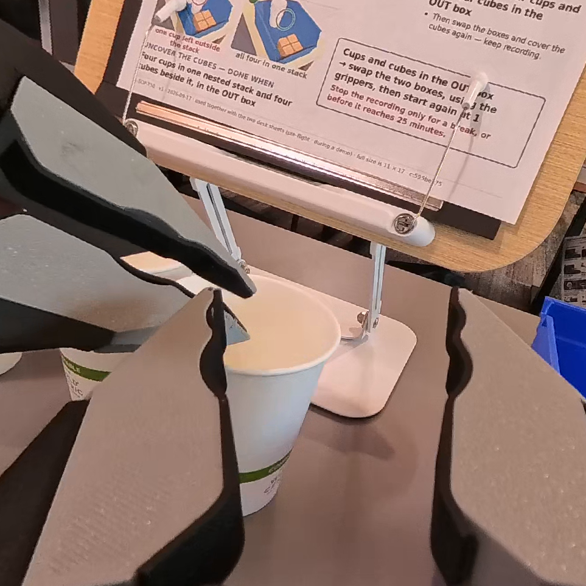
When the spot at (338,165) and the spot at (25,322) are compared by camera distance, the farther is the spot at (338,165).
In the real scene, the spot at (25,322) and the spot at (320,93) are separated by 239mm, point to point.
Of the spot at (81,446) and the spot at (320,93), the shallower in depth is the spot at (81,446).
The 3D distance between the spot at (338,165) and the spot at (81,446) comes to 252mm.
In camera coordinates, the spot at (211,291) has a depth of 129mm.
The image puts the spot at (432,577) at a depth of 242mm.
